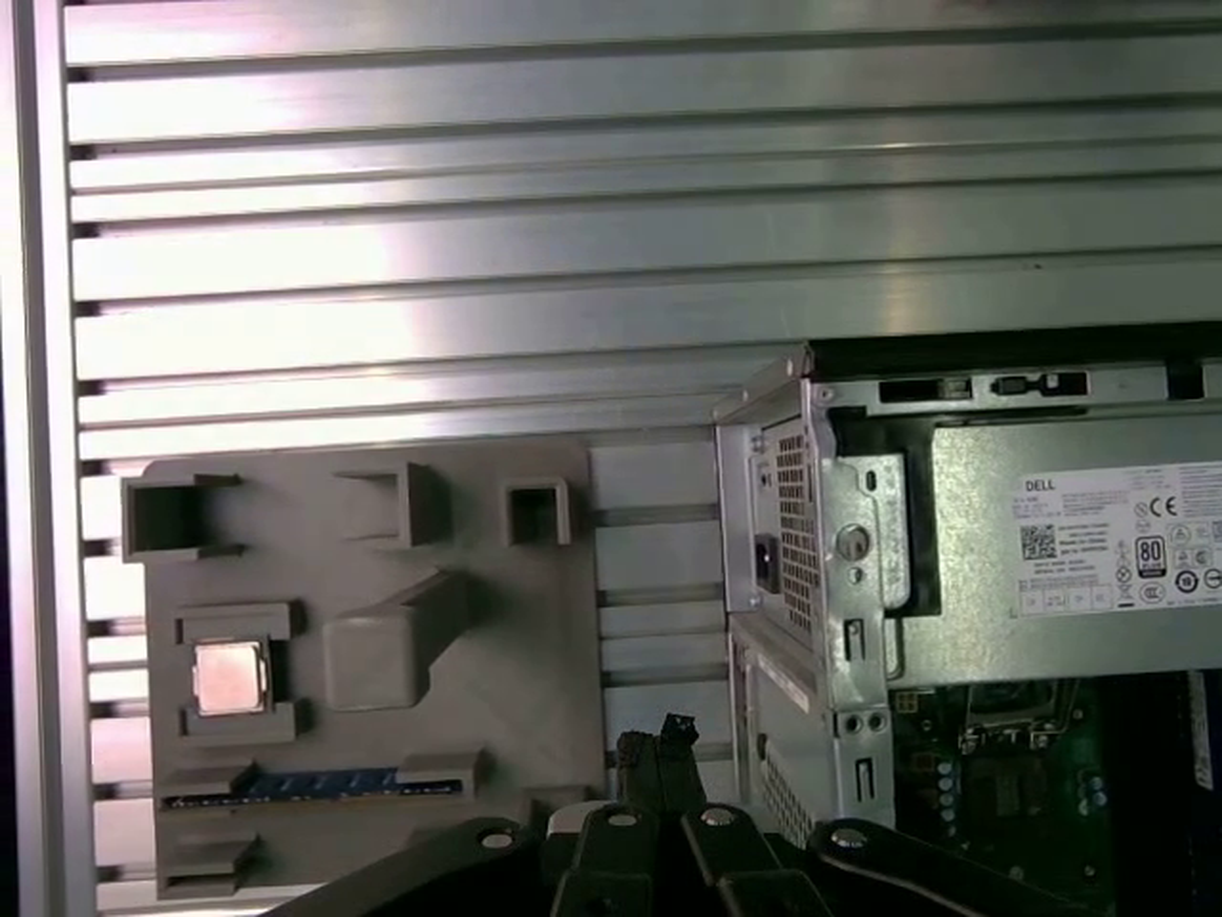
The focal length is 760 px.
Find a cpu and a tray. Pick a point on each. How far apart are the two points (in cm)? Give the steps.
Cpu: pixel (230, 677), depth ≈ 35.3 cm
Tray: pixel (499, 650), depth ≈ 37.0 cm
Offset across the image ≈ 12.5 cm
Depth offset = 37.0 − 35.3 = 1.7 cm
Total distance = √(offset across the image² + depth offset²) = √(12.5² + 1.7²) = 12.6 cm
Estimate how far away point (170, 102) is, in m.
0.382
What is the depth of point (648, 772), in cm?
14.4
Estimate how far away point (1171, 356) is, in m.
0.214
